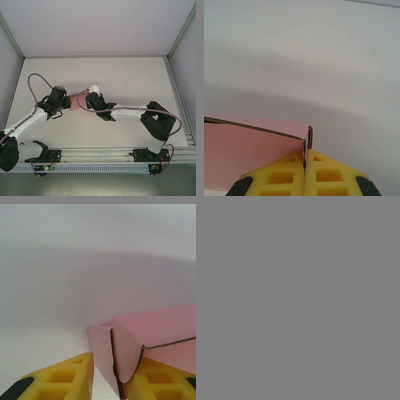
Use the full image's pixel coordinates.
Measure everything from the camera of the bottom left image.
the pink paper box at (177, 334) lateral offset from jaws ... right: 2.9 centimetres
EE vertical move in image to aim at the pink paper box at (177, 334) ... up
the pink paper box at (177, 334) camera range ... 7.3 centimetres
